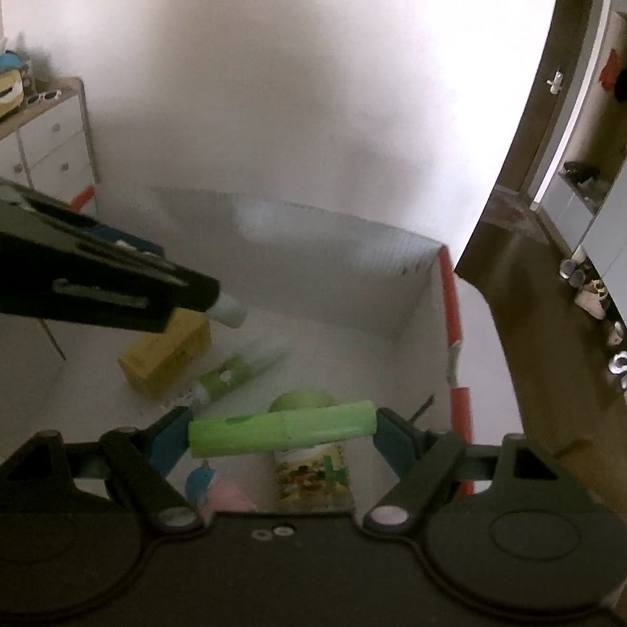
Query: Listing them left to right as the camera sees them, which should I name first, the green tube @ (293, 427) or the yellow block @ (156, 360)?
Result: the yellow block
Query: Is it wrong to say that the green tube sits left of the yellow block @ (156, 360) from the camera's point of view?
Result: yes
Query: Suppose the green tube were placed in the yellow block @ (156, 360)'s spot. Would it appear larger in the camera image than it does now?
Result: no
